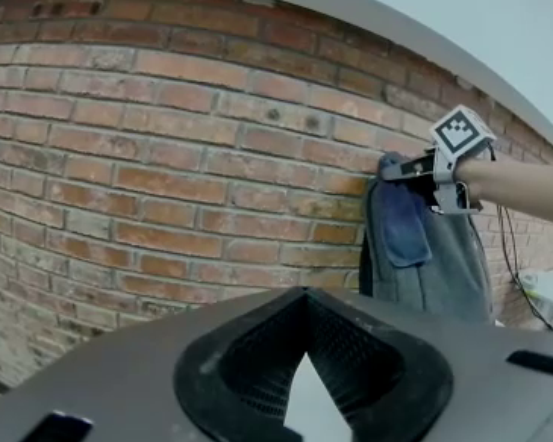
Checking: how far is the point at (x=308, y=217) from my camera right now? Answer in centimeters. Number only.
49.7

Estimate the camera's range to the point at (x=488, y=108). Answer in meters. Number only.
0.492

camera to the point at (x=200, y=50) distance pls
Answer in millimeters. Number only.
366

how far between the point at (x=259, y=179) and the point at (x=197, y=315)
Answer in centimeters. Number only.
38.8

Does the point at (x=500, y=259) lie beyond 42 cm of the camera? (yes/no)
Yes

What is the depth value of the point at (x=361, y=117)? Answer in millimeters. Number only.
450

